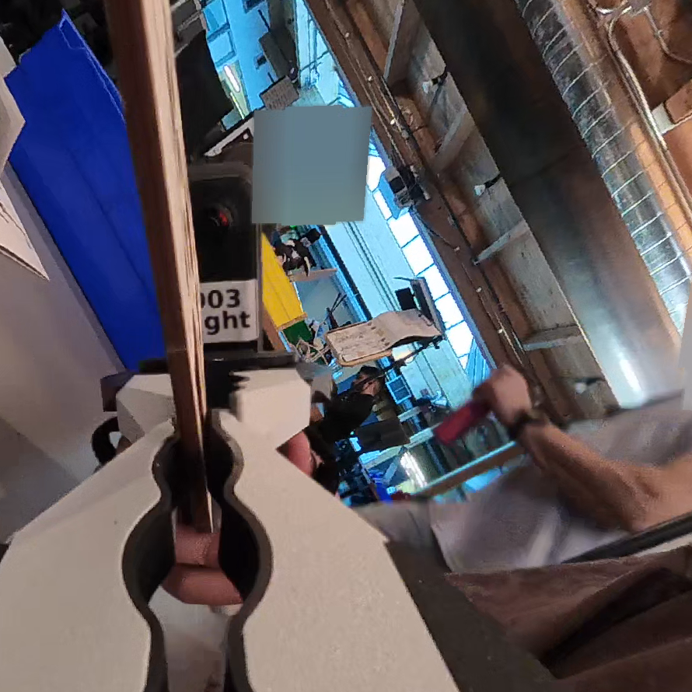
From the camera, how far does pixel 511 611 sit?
1.378 ft

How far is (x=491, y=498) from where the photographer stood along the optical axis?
114.9cm

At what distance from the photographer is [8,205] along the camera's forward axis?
18.04 inches

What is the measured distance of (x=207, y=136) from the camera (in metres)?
2.73

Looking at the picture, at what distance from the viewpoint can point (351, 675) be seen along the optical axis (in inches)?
2.78

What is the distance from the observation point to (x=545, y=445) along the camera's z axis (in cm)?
108.2

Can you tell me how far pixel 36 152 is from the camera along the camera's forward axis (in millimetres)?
534

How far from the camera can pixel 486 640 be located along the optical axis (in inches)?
3.14

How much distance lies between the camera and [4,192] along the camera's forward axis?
1.521 ft
